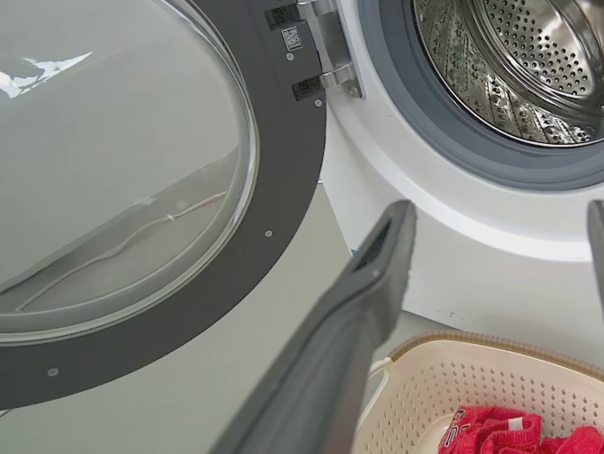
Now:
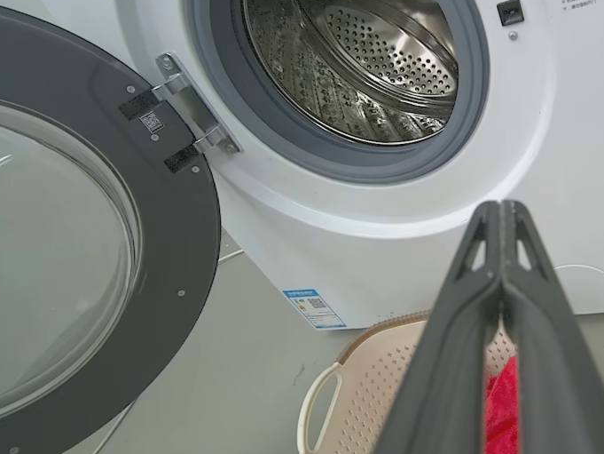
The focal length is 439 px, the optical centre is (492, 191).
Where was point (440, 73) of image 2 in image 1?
[580, 71]
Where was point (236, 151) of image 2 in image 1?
[358, 96]
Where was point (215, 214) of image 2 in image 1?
[320, 157]
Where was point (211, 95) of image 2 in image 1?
[354, 28]
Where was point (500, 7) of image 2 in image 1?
out of view
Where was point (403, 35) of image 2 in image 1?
[556, 19]
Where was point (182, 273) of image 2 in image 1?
[265, 211]
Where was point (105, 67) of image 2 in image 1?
out of view
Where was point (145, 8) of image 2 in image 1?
out of view
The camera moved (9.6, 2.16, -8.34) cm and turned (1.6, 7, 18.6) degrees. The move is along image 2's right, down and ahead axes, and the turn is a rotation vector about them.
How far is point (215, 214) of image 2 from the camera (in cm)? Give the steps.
Same point in image 1: (320, 157)
Lens distortion: small
Without the rotation = (320, 157) rotated by (-1.6, -7, -18.6) degrees = (256, 236)
Disparity in x = 256 − 215 = 41 px
Pixels from centre = 256 − 492 = -236 px
Depth = (focal length × move right − pixels from centre × move ahead) / disparity = (439 × 9.6 − (-236) × (-8.34)) / 41 = (4214.4 − 1968.24) / 41 = 2246.16 / 41 = 54.8 cm
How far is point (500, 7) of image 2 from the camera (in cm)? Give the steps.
Same point in image 1: out of view, so can't triangulate
Depth by eye ≈ 41.6 cm
